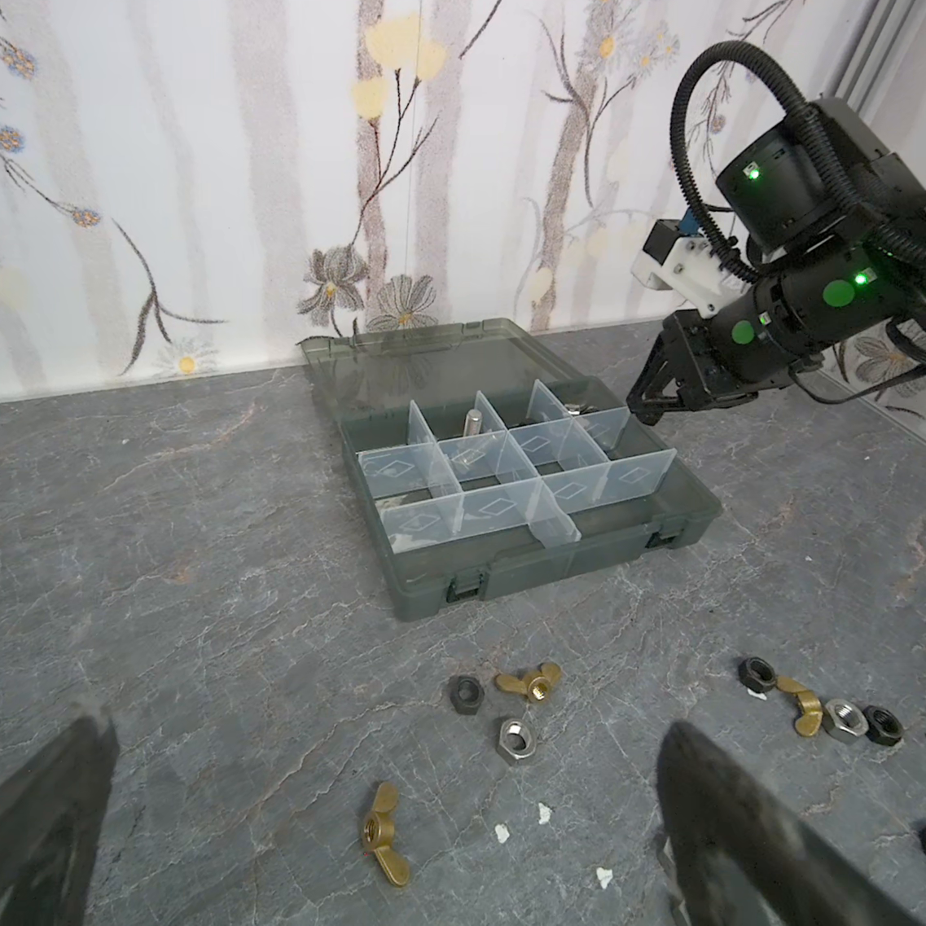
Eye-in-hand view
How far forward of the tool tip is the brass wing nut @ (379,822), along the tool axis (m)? 0.127 meters ahead.
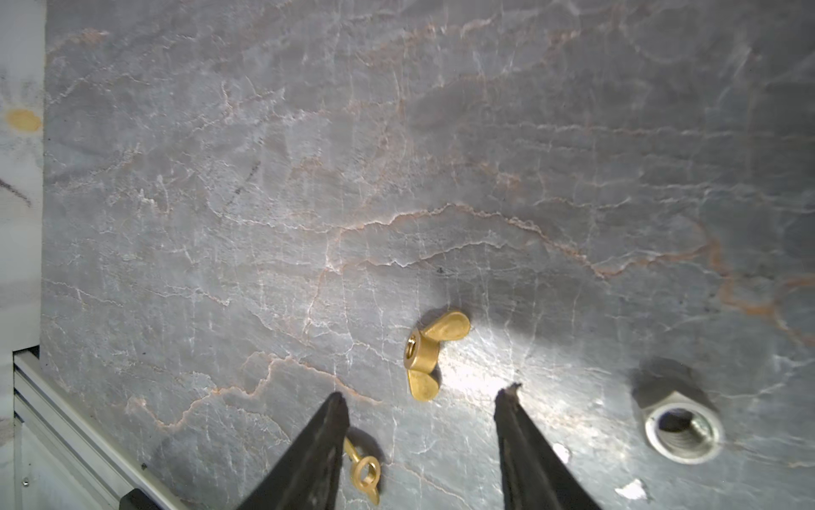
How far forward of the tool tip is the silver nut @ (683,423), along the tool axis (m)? 0.009 meters ahead.
